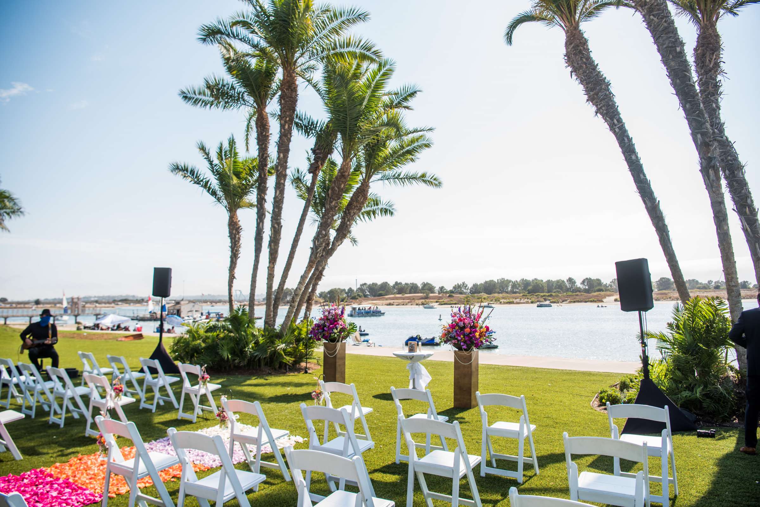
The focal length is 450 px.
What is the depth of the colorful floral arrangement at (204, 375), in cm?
667.6
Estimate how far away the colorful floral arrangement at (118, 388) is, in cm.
566.0
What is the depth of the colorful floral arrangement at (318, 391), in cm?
539.5
